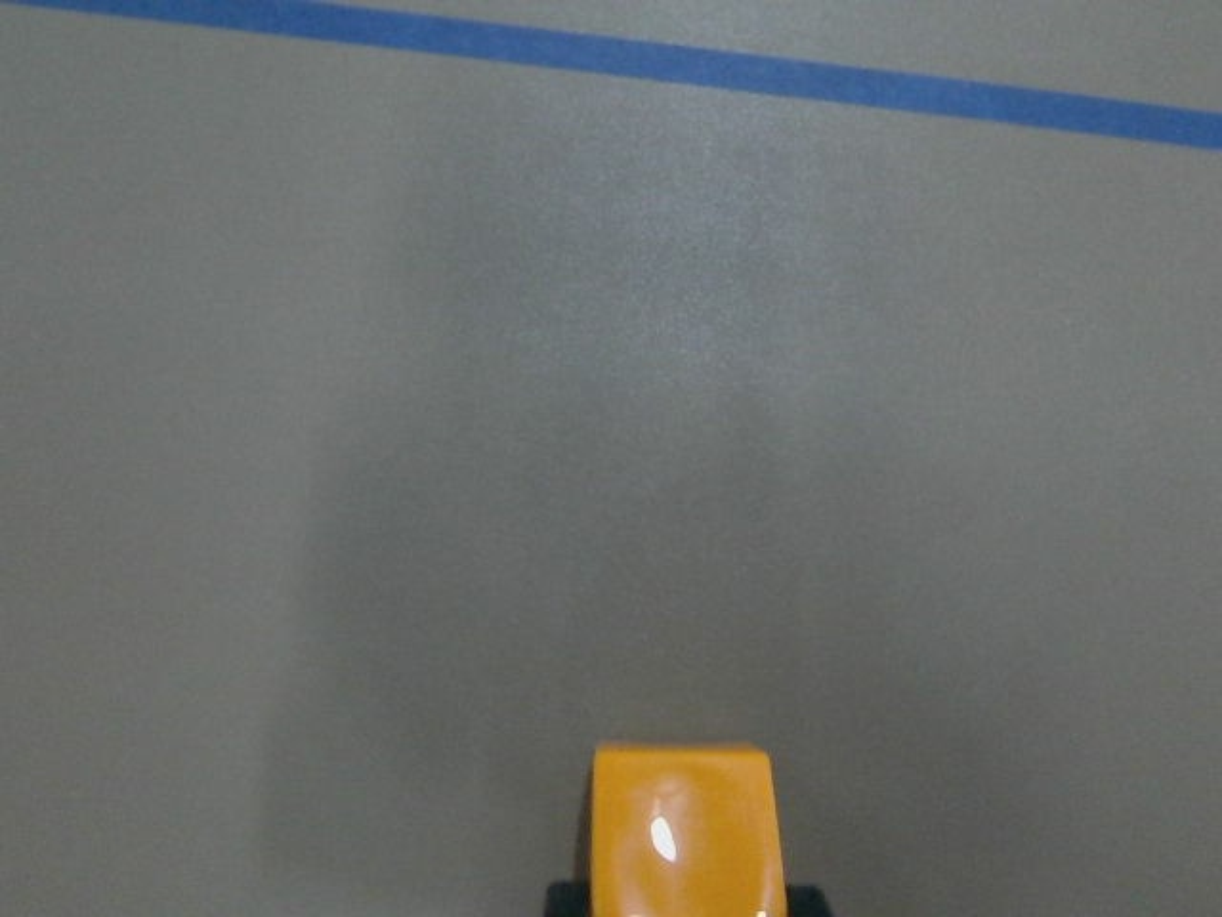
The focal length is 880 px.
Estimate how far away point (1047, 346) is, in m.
0.20
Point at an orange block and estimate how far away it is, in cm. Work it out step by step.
Position in the image: (684, 845)
Edges: (592, 831), (778, 831)
Apparent size = 778 - 592 = 186 px
True size ≈ 3.2 cm
Depth = focal length * true size / apparent size = 880 * 3.2 / 186 = 15.1 cm
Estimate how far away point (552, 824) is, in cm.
17.2
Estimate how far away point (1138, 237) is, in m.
0.20
